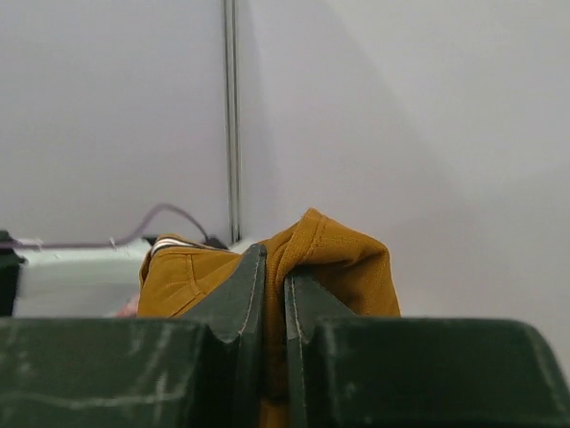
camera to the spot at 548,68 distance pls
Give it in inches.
Somewhere near 20.4 in.
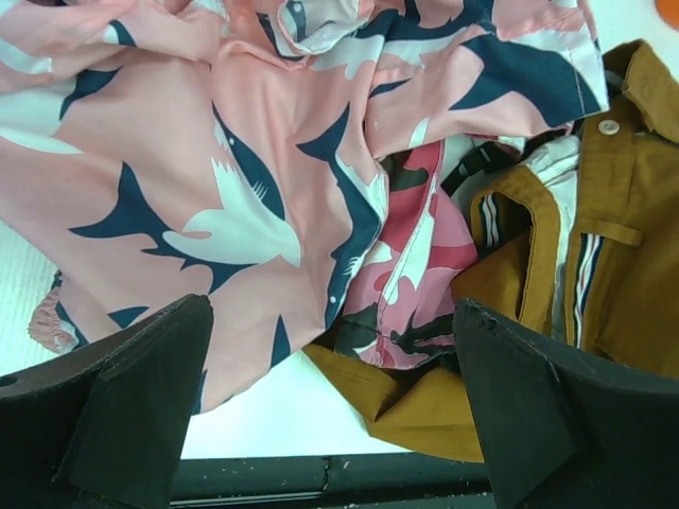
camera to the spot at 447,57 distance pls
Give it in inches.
Somewhere near 8.6 in.
